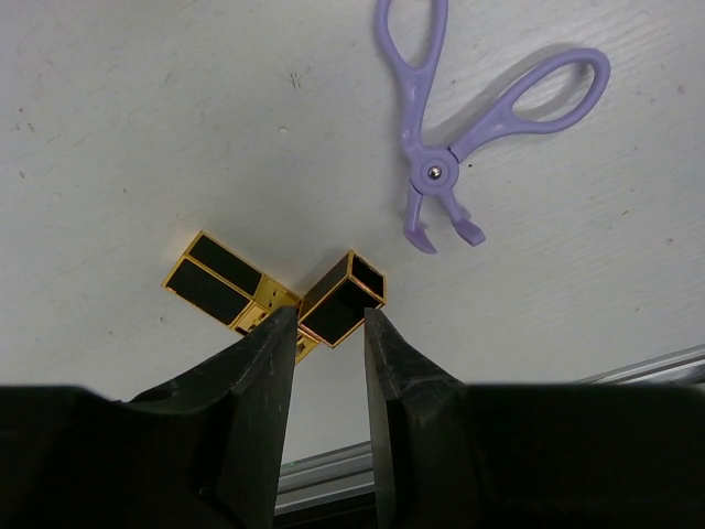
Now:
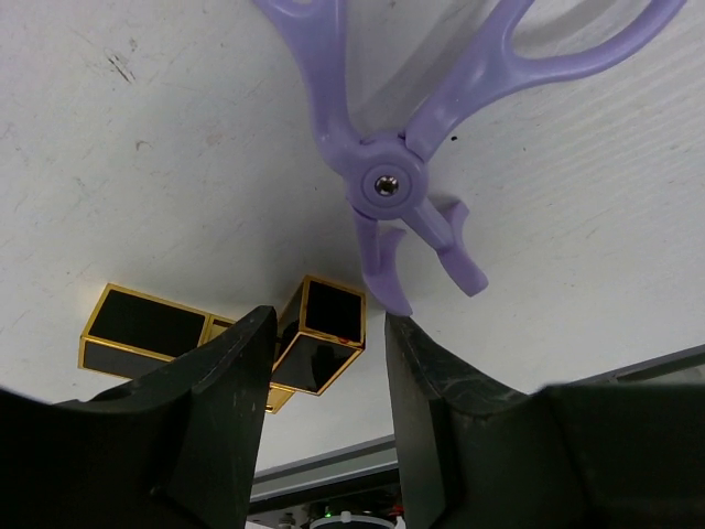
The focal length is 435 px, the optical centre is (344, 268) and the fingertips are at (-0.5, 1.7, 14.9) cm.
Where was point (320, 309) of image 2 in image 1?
[358, 270]
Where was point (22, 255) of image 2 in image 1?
[151, 193]
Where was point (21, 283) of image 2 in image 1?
[134, 218]
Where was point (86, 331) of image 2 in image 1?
[175, 266]
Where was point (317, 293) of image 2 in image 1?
[356, 262]
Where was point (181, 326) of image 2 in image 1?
[245, 276]
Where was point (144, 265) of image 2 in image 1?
[238, 219]
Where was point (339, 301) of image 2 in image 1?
[369, 272]
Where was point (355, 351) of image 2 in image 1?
[378, 304]
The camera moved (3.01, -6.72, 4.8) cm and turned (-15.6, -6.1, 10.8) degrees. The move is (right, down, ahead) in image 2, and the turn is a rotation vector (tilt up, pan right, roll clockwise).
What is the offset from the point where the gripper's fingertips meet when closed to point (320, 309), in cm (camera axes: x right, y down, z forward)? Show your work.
Same point in image 1: (358, 270)
Lens distortion: small
With the camera's turn undone = (358, 270) rotated by (15.6, 6.1, -10.8) degrees = (395, 141)
Shift in y = 141 - 309 = -168 px
Pixels from centre = 141 - 268 = -127 px
Depth = (focal length * move down - pixels from centre * move ahead) / shift = (435 * (-6.72) - (-127) * 4.8) / (-168) = (-2923.2 - (-609.6)) / (-168) = -2313.6 / (-168) = 13.8 cm
Right of the camera = (x - centre x) * depth / focal length = (320 - 344) * 13.8 / 435 = -0.8 cm
Down from the camera = (y - centre y) * depth / focal length = (309 - 268) * 13.8 / 435 = 1.3 cm
From the fingertips = (right, down, depth) - fingertips = (-0.8, 1.3, 13.8) - (-0.5, 1.7, 14.9) = (-0.3, -0.4, -1.1) cm
Would closing now pinch that exact spot? maybe
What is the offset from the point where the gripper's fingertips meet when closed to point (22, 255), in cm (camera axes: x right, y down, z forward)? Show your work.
Same point in image 1: (151, 193)
Lens distortion: small
With the camera's turn undone = (151, 193) rotated by (15.6, 6.1, -10.8) degrees = (170, 105)
Shift in y = 105 - 255 = -150 px
Pixels from centre = 105 - 268 = -163 px
Depth = (focal length * move down - pixels from centre * move ahead) / shift = (435 * (-6.72) - (-163) * 4.8) / (-150) = (-2923.2 - (-782.4)) / (-150) = -2140.8 / (-150) = 14.3 cm
Right of the camera = (x - centre x) * depth / focal length = (22 - 344) * 14.3 / 435 = -10.6 cm
Down from the camera = (y - centre y) * depth / focal length = (255 - 268) * 14.3 / 435 = -0.4 cm
From the fingertips = (right, down, depth) - fingertips = (-10.6, -0.4, 14.3) - (-0.5, 1.7, 14.9) = (-10.1, -2.1, -0.6) cm
Would closing now pinch that exact spot? no
